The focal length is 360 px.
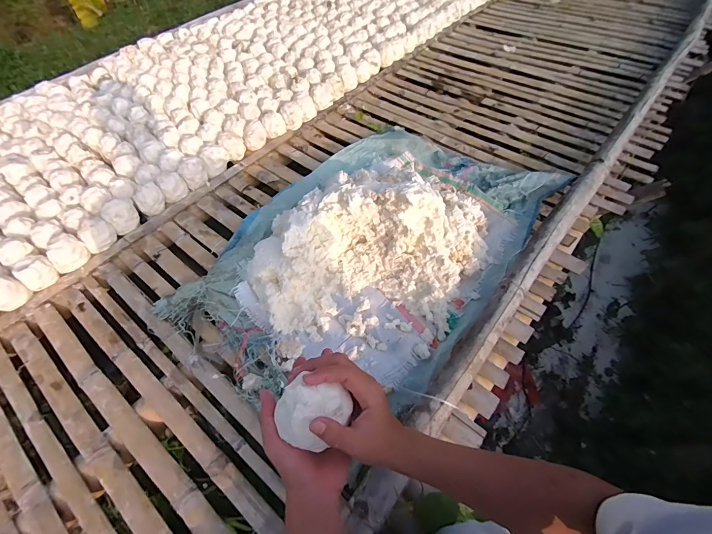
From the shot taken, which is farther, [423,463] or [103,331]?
[103,331]

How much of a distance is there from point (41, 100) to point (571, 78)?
196.8cm

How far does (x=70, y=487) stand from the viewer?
2.098 ft

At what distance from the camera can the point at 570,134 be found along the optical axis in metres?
1.18

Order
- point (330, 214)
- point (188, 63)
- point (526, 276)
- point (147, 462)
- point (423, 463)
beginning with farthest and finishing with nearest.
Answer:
point (188, 63) > point (330, 214) > point (526, 276) > point (147, 462) > point (423, 463)

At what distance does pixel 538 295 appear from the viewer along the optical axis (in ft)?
2.74

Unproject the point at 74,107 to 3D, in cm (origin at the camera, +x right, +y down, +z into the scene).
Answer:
(-101.1, -57.3, 128.2)

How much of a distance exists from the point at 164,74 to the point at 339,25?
2.529 feet

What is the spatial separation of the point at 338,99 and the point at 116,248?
92.7cm

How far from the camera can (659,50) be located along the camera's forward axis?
1.35 m

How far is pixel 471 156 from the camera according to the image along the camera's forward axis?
3.841 feet

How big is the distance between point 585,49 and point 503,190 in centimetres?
99.9

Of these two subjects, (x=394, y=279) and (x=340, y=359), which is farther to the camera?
(x=394, y=279)

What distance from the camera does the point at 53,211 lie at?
3.238 ft

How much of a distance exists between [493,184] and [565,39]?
1.09 meters

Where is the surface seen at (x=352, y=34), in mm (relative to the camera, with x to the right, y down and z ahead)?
(-16, -1007, 1551)

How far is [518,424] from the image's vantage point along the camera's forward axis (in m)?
1.33

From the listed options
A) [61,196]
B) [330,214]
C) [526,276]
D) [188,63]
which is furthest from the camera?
[188,63]

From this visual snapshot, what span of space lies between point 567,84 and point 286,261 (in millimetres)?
1271

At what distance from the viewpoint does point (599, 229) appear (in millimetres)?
1172

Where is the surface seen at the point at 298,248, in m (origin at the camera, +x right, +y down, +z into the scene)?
(-0.134, -0.044, 0.829)

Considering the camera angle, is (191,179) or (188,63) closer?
(191,179)

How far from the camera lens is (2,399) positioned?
75.0 centimetres
